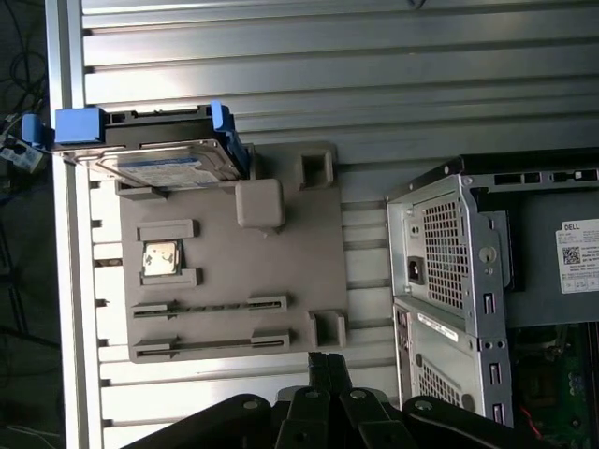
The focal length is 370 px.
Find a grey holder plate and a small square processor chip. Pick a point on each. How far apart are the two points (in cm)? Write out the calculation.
Grey holder plate: pixel (282, 271), depth ≈ 36.5 cm
Small square processor chip: pixel (161, 261), depth ≈ 35.3 cm
Offset across the image ≈ 11.5 cm
Depth offset = 36.5 - 35.3 = 1.2 cm
Distance = √(offset across the image² + depth offset²) = √(11.5² + 1.2²) = 11.6 cm
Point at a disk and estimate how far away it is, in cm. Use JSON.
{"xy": [164, 164], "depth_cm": 26.1}
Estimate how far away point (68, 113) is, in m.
0.21
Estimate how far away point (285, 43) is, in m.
0.38
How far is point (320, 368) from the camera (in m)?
0.14
